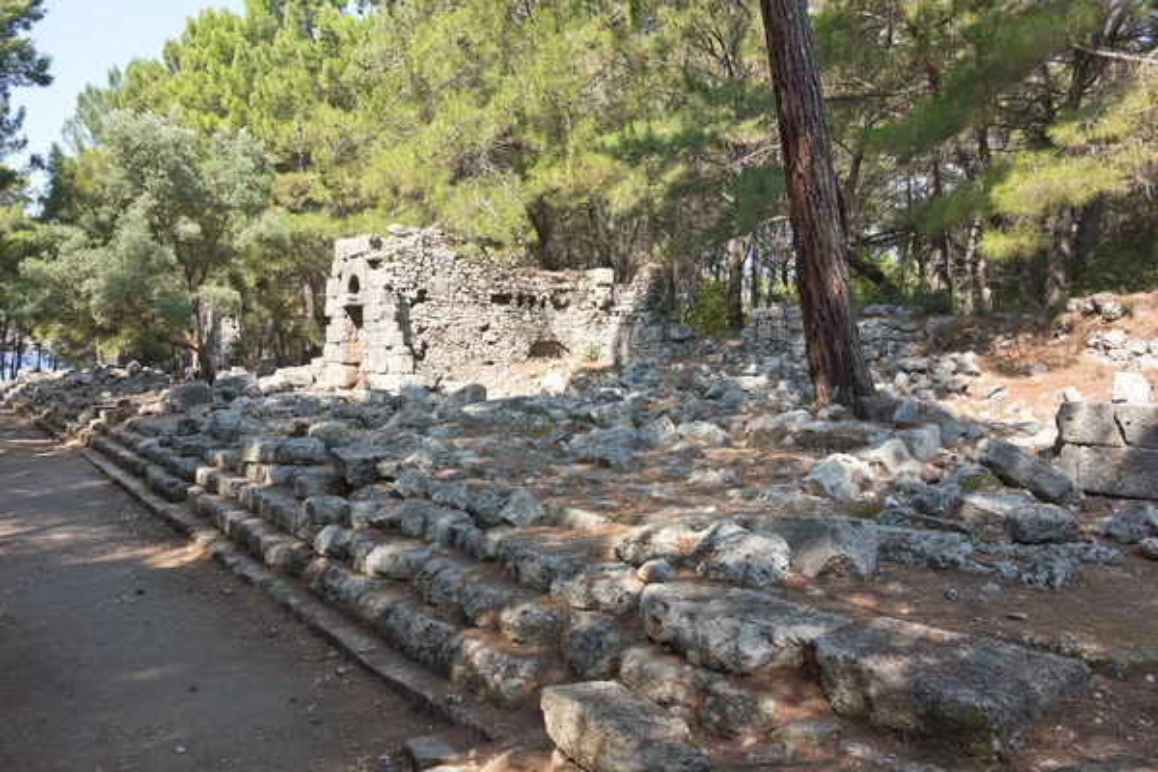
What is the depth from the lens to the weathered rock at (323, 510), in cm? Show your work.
Edges: (303, 510), (349, 508)
True size across the view: about 34.5 cm
Apparent size = sqrt((349 - 303)^2 + (510 - 508)^2) = 46 px
Focal length: about 780 px
Depth = focal length * true size / apparent size = 780 * 34.5 / 46 = 585.0 cm
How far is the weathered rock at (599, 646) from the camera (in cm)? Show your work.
Edges: (560, 644), (629, 643)
True size across the view: about 29.3 cm
Apparent size = sqrt((629 - 560)^2 + (644 - 643)^2) = 69 px
Depth = focal length * true size / apparent size = 780 * 29.3 / 69 = 331.2 cm
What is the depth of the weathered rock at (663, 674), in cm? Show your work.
Edges: (620, 654), (708, 692)
True size across the view: about 35.7 cm
Apparent size = sqrt((708 - 620)^2 + (692 - 654)^2) = 96 px
Depth = focal length * true size / apparent size = 780 * 35.7 / 96 = 290.1 cm
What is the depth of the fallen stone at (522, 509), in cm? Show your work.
Edges: (509, 496), (542, 518)
True size across the view: about 24.9 cm
Apparent size = sqrt((542 - 509)^2 + (518 - 496)^2) = 40 px
Depth = focal length * true size / apparent size = 780 * 24.9 / 40 = 485.6 cm
